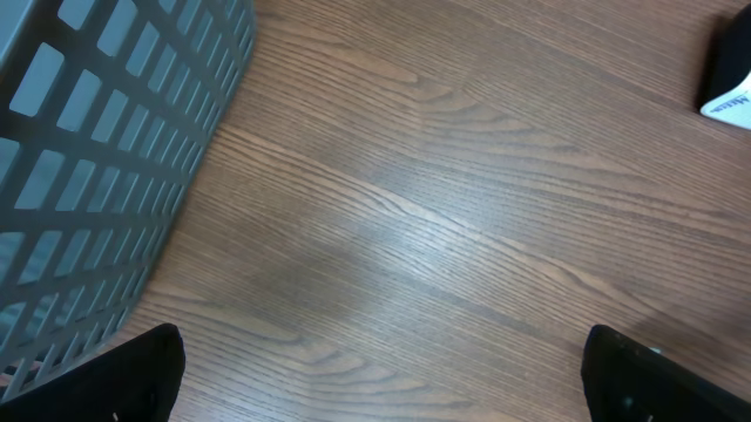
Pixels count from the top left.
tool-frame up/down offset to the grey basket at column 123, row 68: 5cm up
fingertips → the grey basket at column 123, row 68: 18cm
